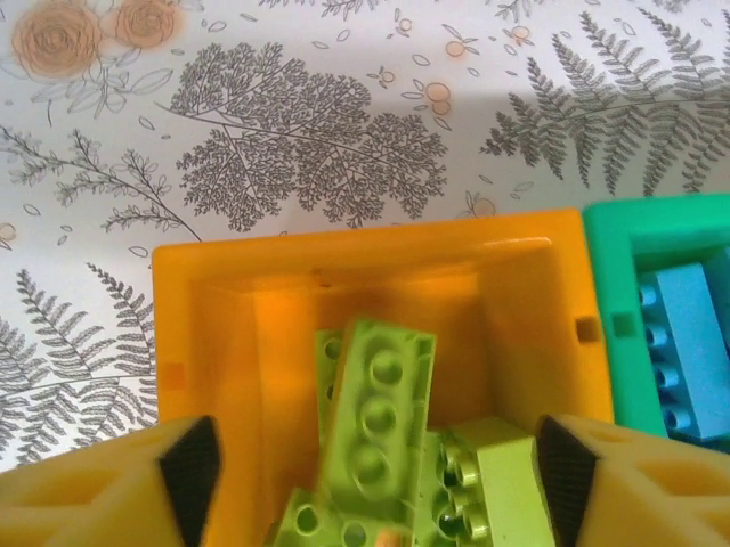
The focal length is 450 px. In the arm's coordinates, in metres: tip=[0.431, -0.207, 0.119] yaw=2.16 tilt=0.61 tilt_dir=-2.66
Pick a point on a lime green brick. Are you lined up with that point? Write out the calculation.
Lime green brick: pixel (373, 449)
Where the gripper would land if lowered straight down: (364, 402)
Gap right in the picture ≈ 0.002 m
Gap up in the picture ≈ -0.016 m
Picture right, in the arm's axes = (cos(yaw), sin(yaw)) = (cos(2.16), sin(2.16)) = (-0.556, 0.831)
Picture up, in the arm's axes = (-sin(yaw), cos(yaw)) = (-0.831, -0.556)
Move = gap right * picture right + gap up * picture up = 0.002 * (-0.556, 0.831) + (-0.016) * (-0.831, -0.556) = (0.012, 0.011) m
New position = tip + move = (0.431, -0.207) + (0.012, 0.011) = (0.443, -0.196) m
Length of the move = sqrt(0.012^2 + 0.011^2) = 0.016 m
Lined up (within 0.02 m)? 0.016 < 0.02, so yes
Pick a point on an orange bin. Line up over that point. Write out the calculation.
Orange bin: pixel (500, 285)
Where the gripper would land if lowered straight down: (364, 402)
Gap right in the picture ≈ 0.051 m
Gap up in the picture ≈ 0.040 m
Picture right, in the arm's axes = (cos(yaw), sin(yaw)) = (cos(2.16), sin(2.16)) = (-0.556, 0.831)
Picture up, in the arm's axes = (-sin(yaw), cos(yaw)) = (-0.831, -0.556)
Move = gap right * picture right + gap up * picture up = 0.051 * (-0.556, 0.831) + 0.040 * (-0.831, -0.556) = (-0.062, 0.020) m
New position = tip + move = (0.431, -0.207) + (-0.062, 0.020) = (0.369, -0.187) m
Length of the move = sqrt((-0.062)^2 + 0.020^2) = 0.065 m
Lined up before moving (within 0.02 m)? 0.065 >= 0.02, so no
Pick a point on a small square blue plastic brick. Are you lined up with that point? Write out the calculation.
Small square blue plastic brick: pixel (688, 352)
Where the gripper would land if lowered straight down: (364, 402)
Gap right in the picture ≈ 0.121 m
Gap up in the picture ≈ 0.014 m
Picture right, in the arm's axes = (cos(yaw), sin(yaw)) = (cos(2.16), sin(2.16)) = (-0.556, 0.831)
Picture up, in the arm's axes = (-sin(yaw), cos(yaw)) = (-0.831, -0.556)
Move = gap right * picture right + gap up * picture up = 0.121 * (-0.556, 0.831) + 0.014 * (-0.831, -0.556) = (-0.079, 0.093) m
New position = tip + move = (0.431, -0.207) + (-0.079, 0.093) = (0.352, -0.114) m
Length of the move = sqrt((-0.079)^2 + 0.093^2) = 0.122 m
Lined up (within 0.02 m)? 0.122 >= 0.02, so no
